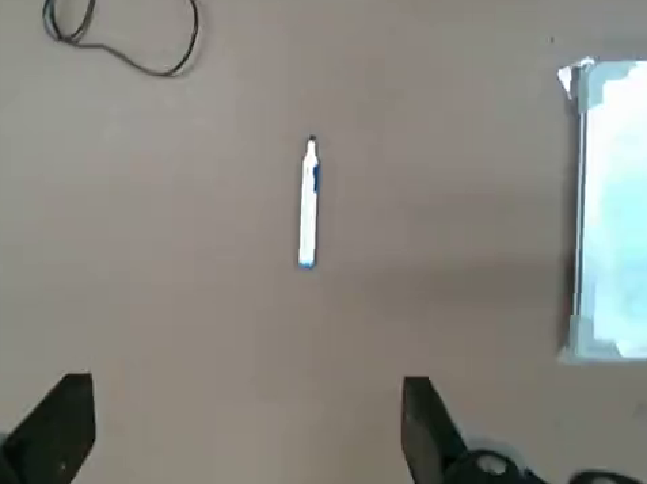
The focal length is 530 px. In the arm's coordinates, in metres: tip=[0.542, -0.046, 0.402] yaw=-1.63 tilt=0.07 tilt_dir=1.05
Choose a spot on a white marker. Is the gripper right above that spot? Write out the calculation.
White marker: pixel (311, 162)
Spot straight below the gripper: (300, 226)
Offset right in the image ≈ 0.010 m
Offset up in the image ≈ 0.066 m
Image right, in the arm's axes = (cos(yaw), sin(yaw)) = (cos(-1.63), sin(-1.63)) = (-0.059, -0.998)
Image up, in the arm's axes = (-sin(yaw), cos(yaw)) = (0.998, -0.059)
Move = offset right × image right + offset up × image up = 0.010 × (-0.059, -0.998) + 0.066 × (0.998, -0.059) = (0.065, -0.014) m
Target = tip + move = (0.542, -0.046) + (0.065, -0.014) = (0.607, -0.060) m
Distance to move = √(0.065² + (-0.014)²) = 0.066 m
Lined up (within 0.02 m)? 0.066 ≥ 0.02, so no
